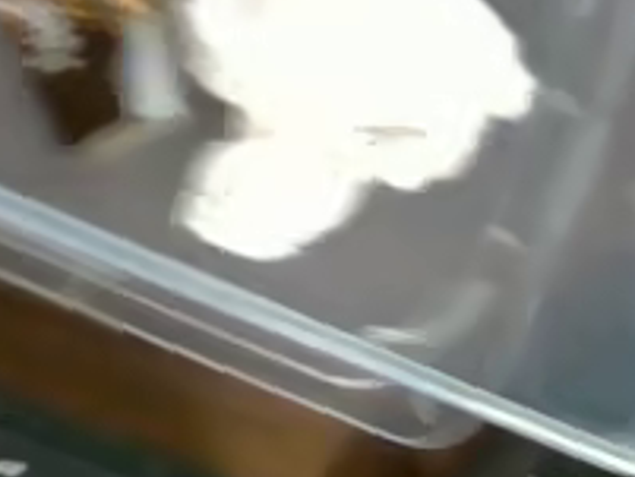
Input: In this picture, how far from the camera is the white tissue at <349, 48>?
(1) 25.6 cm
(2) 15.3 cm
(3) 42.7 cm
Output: 1
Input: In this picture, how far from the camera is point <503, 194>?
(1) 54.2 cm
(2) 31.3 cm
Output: 2
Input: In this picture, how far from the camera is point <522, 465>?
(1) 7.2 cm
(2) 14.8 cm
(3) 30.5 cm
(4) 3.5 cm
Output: 3
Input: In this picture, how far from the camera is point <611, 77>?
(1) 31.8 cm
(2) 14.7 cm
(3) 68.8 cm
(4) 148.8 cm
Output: 1
